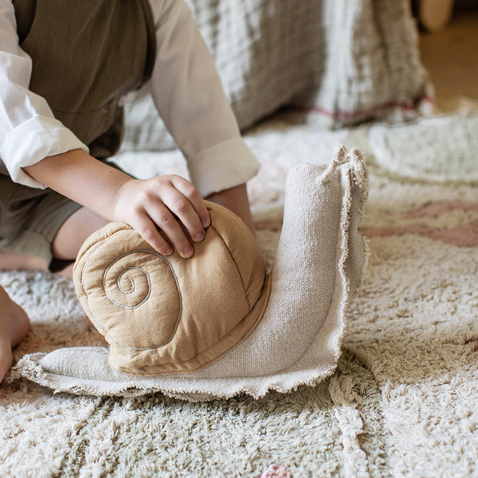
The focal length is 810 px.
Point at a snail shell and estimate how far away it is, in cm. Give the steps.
Location: (172, 295)
Endpoints: (81, 304), (267, 285)
Apparent span = sqrt((267 - 81)^2 + (304 - 285)^2) = 187 px
True span: about 19.7 cm
Distance = focal length * true span / apparent span = 810 * 19.7 / 187 = 85.3 cm
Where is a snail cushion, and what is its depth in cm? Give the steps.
Location: (221, 301)
Endpoints: (35, 380), (364, 239)
Apparent span = sqrt((364 - 35)^2 + (380 - 239)^2) = 358 px
True span: about 37.9 cm
Distance = focal length * true span / apparent span = 810 * 37.9 / 358 = 85.8 cm
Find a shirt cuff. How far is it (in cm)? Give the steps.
Location: (222, 166)
Endpoints: (190, 177), (254, 156)
Apparent span = sqrt((254 - 190)^2 + (177 - 156)^2) = 67 px
True span: about 9.4 cm
Distance = focal length * true span / apparent span = 810 * 9.4 / 67 = 113.6 cm
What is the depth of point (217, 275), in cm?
84.0
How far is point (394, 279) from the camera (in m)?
1.046
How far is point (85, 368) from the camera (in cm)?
88.3
